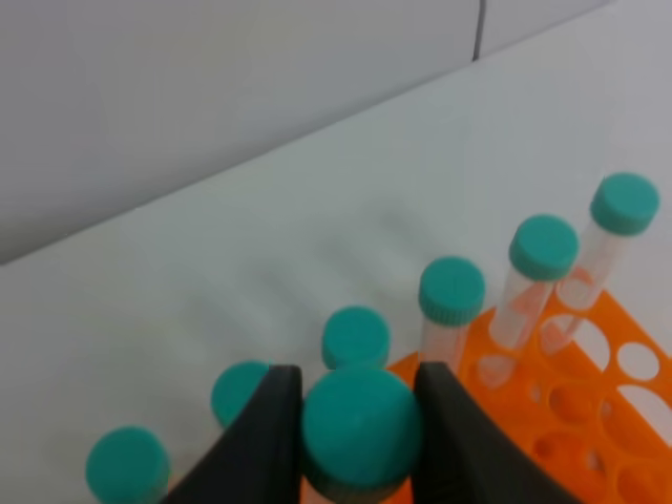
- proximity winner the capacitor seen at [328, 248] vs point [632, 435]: Can't see any capacitor.
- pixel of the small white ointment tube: Can't see any small white ointment tube.
- distance camera to point [379, 247]: 34.7 centimeters.
- depth to the test tube seen at [359, 432]: 10.1 centimeters.
